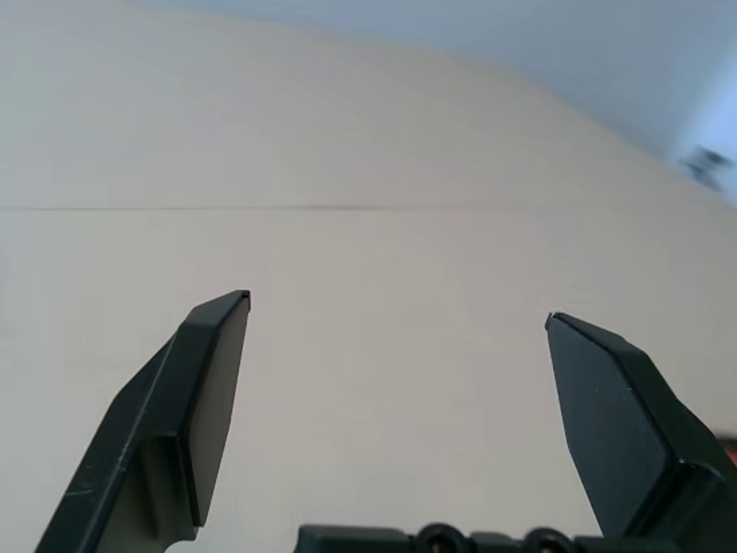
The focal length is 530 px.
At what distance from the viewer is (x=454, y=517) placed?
24.8 cm

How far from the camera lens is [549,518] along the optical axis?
0.845 ft

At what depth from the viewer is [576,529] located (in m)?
0.26

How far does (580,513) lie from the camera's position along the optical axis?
0.862ft

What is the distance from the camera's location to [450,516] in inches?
9.76
